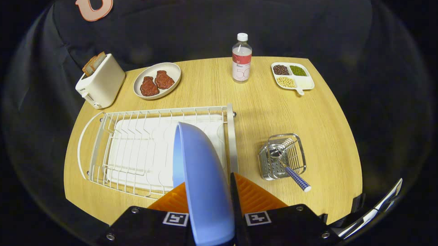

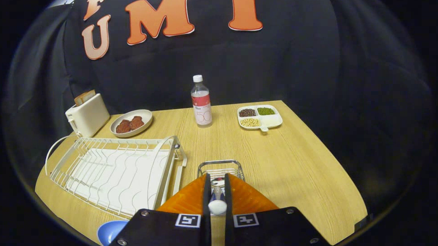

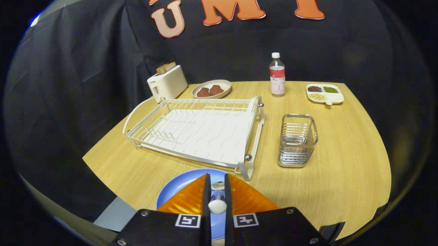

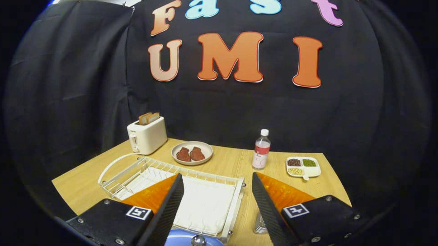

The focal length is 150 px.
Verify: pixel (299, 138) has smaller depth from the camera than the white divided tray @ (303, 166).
No
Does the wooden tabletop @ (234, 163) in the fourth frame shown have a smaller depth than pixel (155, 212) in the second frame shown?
No
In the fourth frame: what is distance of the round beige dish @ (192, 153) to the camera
~64.3 cm
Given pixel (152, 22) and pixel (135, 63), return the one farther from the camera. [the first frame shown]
Pixel (135, 63)
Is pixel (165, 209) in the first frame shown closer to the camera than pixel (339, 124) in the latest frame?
Yes
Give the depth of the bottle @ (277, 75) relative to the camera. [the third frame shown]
~47.1 cm
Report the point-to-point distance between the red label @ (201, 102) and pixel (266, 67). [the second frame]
~35.7 cm
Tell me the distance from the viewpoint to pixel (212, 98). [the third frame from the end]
~66.5 cm
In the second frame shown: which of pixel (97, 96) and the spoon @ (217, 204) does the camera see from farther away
Pixel (97, 96)
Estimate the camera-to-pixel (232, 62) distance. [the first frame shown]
~40.4 cm
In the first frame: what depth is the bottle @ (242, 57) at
~36.4 cm
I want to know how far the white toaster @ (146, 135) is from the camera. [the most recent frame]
~59.1 cm
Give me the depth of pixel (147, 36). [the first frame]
~47.3 cm
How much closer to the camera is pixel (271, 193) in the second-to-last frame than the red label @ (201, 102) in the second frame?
18.2 cm
